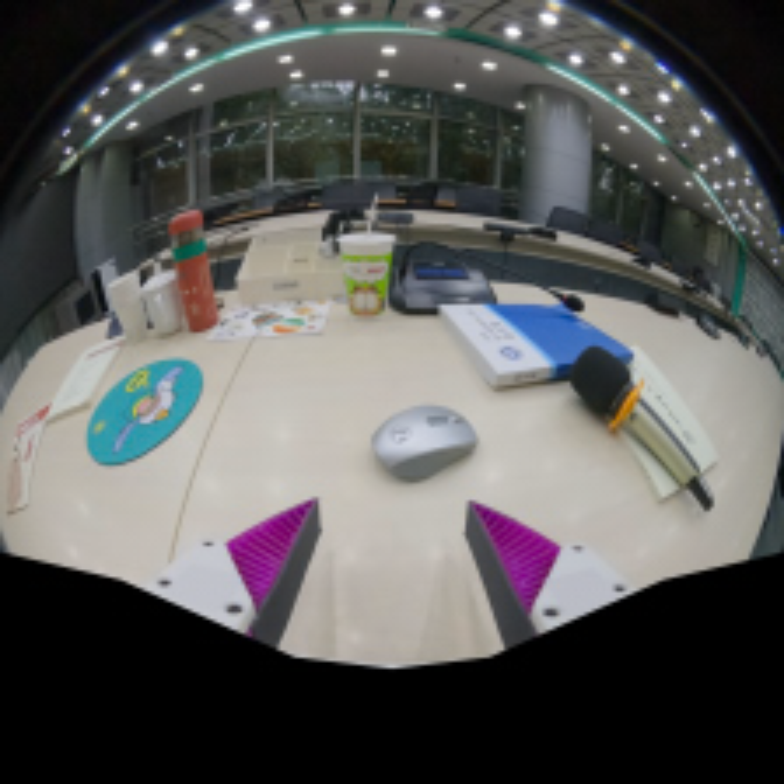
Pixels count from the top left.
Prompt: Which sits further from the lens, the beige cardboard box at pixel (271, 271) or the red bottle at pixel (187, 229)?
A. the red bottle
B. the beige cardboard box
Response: B. the beige cardboard box

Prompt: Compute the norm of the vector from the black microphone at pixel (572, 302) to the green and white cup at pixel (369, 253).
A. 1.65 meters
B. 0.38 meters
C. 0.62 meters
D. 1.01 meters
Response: B. 0.38 meters

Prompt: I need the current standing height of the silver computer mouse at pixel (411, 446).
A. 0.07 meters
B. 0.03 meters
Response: B. 0.03 meters

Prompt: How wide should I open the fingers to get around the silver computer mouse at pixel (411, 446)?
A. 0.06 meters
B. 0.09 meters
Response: A. 0.06 meters

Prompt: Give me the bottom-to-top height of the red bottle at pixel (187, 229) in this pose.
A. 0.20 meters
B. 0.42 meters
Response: A. 0.20 meters

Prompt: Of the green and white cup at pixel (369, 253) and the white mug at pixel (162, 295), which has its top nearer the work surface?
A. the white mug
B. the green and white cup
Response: A. the white mug

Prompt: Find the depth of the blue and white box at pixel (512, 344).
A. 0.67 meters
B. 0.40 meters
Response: B. 0.40 meters

